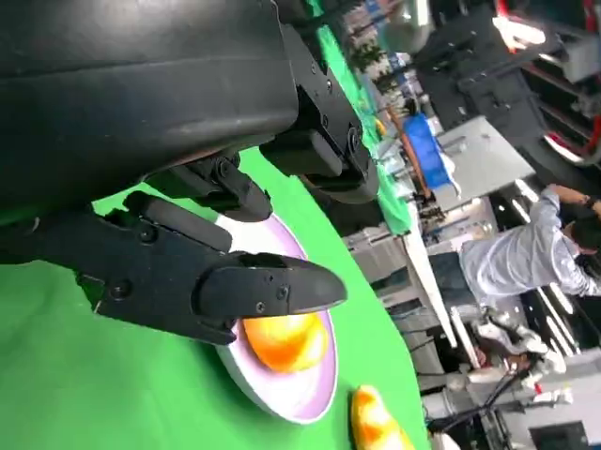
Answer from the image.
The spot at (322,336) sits 31 centimeters from the camera.
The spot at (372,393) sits 43 centimeters from the camera.
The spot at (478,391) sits 254 centimeters from the camera.
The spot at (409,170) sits 115 centimeters from the camera.
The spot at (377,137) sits 121 centimeters from the camera.
